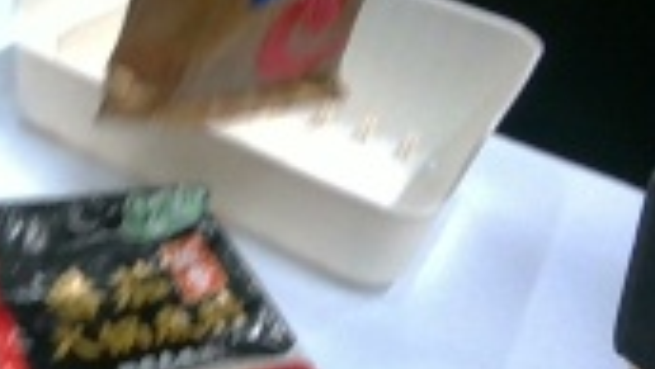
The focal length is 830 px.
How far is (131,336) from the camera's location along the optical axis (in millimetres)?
295

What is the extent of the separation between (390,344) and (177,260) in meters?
0.096

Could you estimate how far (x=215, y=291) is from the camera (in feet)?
1.060

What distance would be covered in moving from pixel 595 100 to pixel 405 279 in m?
0.509

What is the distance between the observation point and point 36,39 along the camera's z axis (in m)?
0.395

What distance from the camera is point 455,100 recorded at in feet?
1.494

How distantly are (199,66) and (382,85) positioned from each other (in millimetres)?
216

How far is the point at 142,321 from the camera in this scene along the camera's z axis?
0.305 m

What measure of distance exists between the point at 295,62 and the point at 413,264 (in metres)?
0.148

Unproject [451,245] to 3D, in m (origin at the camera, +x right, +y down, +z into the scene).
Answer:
(0.058, 0.030, 0.430)

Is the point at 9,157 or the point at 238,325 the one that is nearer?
the point at 238,325

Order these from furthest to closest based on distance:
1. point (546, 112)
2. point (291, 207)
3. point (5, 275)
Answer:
1. point (546, 112)
2. point (291, 207)
3. point (5, 275)

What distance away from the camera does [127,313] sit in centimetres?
30.6

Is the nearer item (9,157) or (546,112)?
(9,157)

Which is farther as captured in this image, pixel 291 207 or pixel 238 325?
pixel 291 207

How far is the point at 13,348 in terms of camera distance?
270 millimetres

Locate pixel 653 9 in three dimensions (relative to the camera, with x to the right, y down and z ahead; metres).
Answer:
(0.276, -0.153, 0.788)

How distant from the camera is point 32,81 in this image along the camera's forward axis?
1.277ft

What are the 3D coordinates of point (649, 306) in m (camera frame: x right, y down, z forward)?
(0.032, 0.013, 0.094)

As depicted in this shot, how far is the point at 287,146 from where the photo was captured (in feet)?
1.508

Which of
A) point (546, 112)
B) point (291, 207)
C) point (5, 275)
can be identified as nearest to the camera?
point (5, 275)

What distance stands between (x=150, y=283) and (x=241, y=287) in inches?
1.43

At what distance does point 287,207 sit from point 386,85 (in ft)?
0.429
